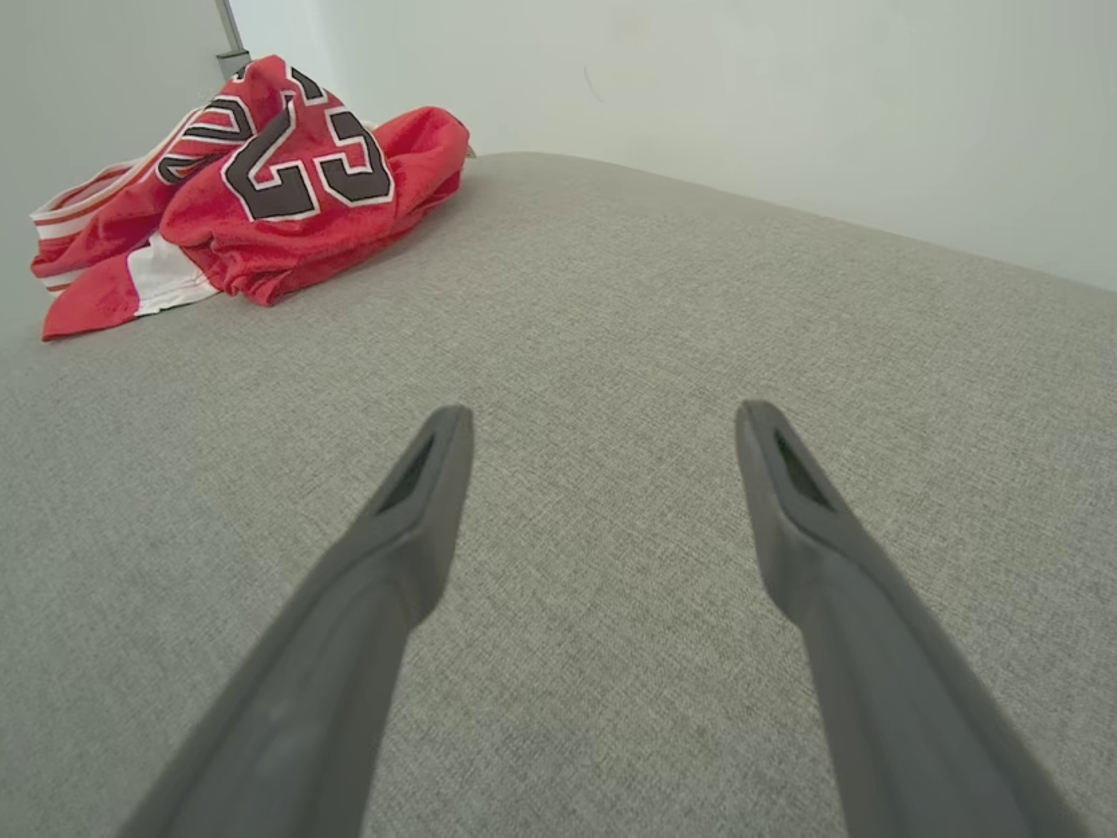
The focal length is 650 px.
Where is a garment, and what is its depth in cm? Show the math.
Position in the image: (279, 190)
Endpoints: (44, 338), (364, 124)
Span in pixels = √((364 − 44)² + (338 − 124)²) = 385 px
Actual span ≈ 21.6 cm
Depth = focal length × actual span / span in pixels = 650 × 21.6 / 385 = 36.5 cm
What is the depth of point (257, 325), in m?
0.330
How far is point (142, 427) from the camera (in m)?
0.281
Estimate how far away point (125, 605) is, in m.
0.214
